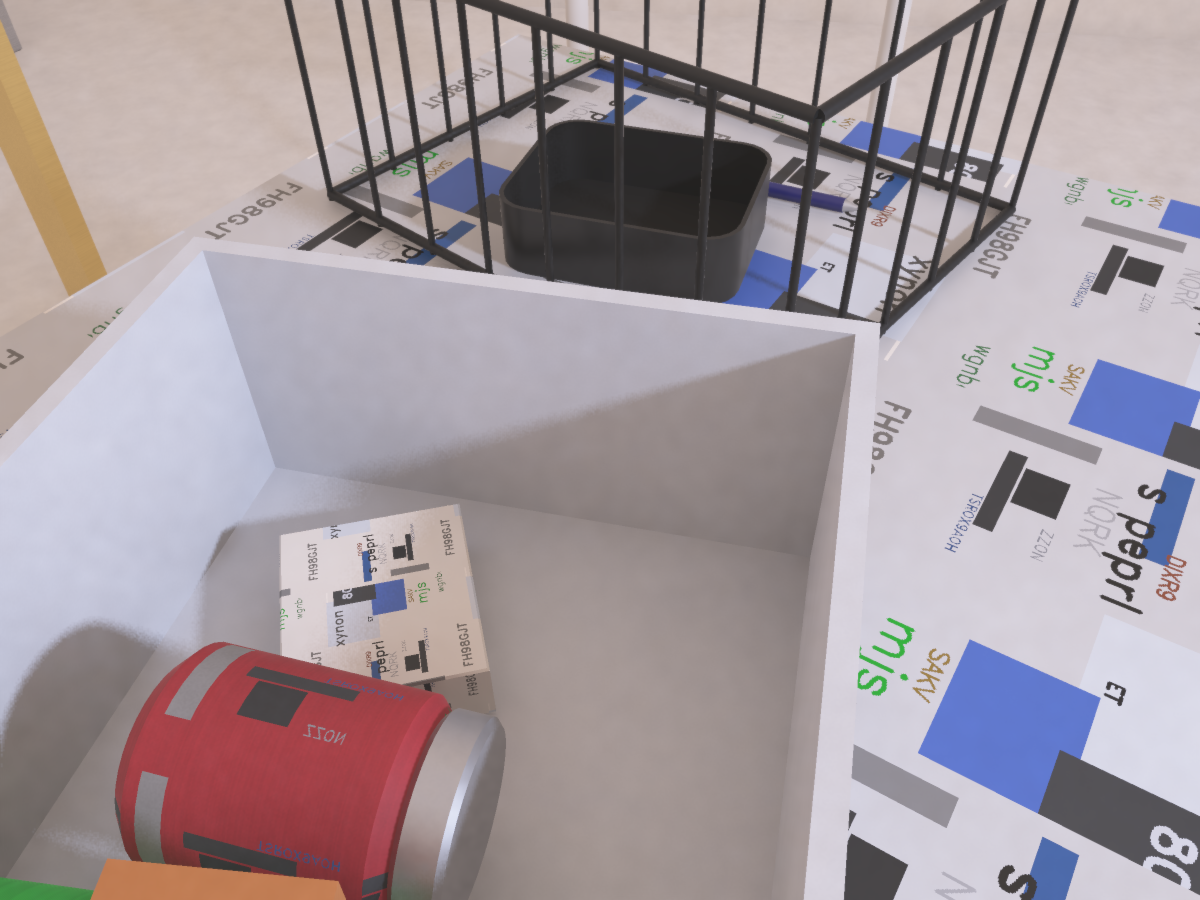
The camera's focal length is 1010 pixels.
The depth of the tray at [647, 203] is 0.63 m.
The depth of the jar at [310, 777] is 0.26 m.
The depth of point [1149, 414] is 0.49 m.
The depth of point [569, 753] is 0.36 m.
